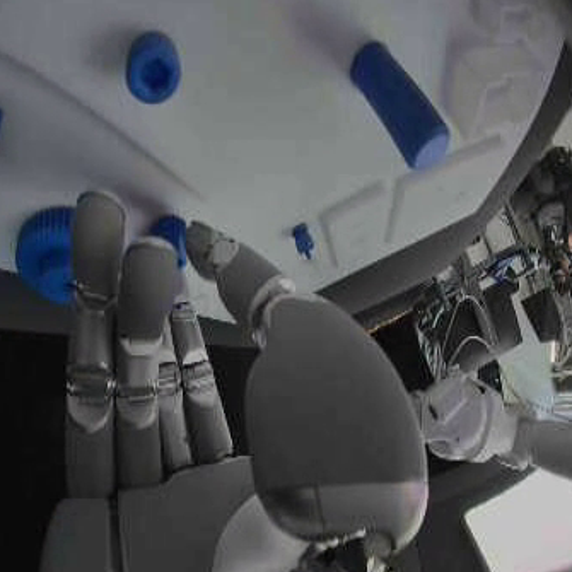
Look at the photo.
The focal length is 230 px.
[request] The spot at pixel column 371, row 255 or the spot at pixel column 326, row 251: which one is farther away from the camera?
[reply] the spot at pixel column 371, row 255
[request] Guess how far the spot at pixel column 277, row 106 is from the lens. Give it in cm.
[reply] approximately 7.8cm
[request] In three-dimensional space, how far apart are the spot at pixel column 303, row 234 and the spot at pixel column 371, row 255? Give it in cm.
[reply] approximately 13.6cm
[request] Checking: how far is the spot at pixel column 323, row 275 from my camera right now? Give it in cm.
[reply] approximately 27.6cm
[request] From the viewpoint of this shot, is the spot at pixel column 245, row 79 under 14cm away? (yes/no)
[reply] yes
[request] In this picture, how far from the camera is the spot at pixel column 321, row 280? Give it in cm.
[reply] approximately 28.6cm
